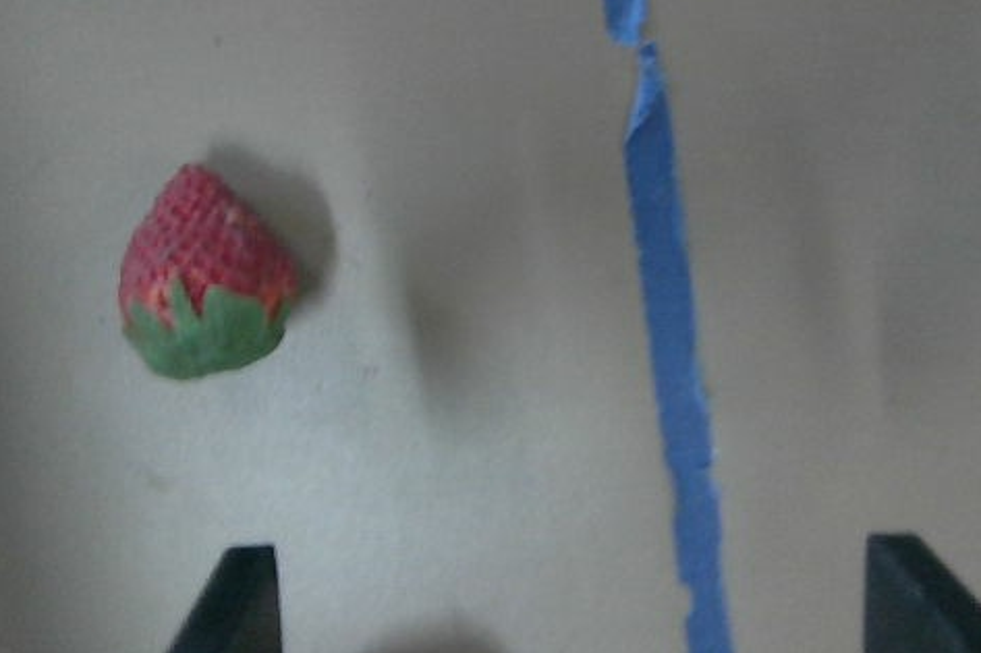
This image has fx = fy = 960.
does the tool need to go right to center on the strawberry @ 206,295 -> No.
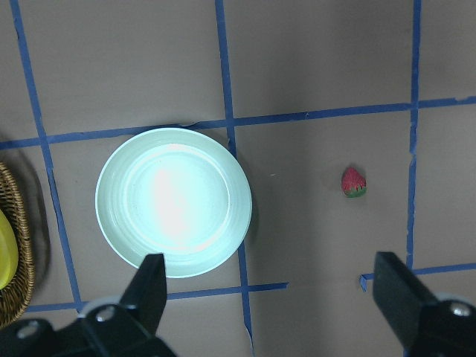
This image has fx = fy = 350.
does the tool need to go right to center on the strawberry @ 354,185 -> Yes.
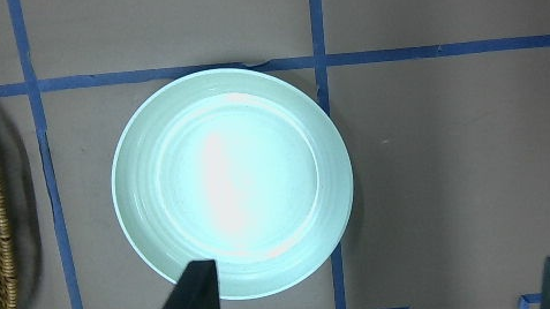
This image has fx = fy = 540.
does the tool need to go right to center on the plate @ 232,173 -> No.
